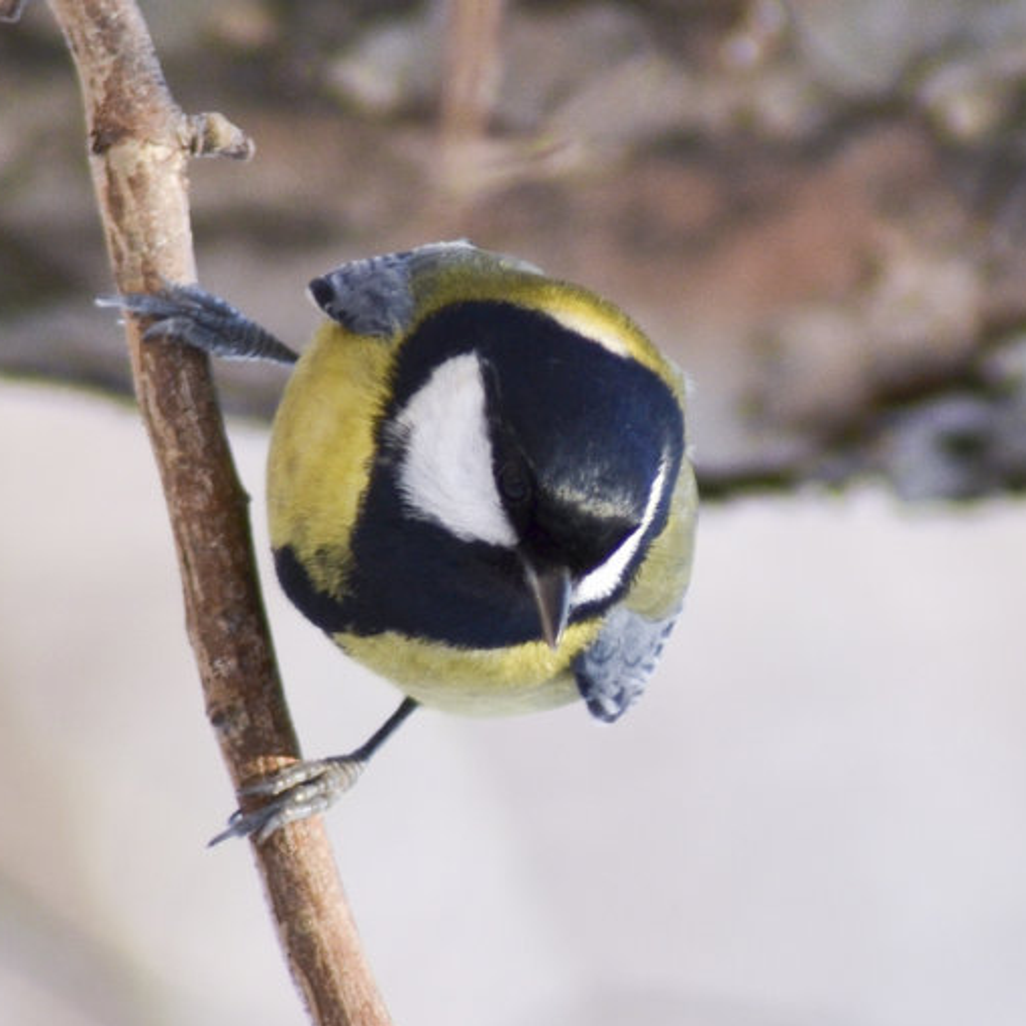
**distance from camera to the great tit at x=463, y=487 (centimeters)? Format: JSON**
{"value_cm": 29.9}

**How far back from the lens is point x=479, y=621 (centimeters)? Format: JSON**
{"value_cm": 30.4}

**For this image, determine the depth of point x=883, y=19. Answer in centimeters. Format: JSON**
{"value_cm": 34.2}

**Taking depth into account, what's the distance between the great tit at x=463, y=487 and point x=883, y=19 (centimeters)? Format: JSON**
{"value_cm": 10.0}

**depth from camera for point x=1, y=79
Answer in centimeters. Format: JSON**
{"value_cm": 33.0}

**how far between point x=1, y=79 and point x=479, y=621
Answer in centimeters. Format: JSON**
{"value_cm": 10.6}

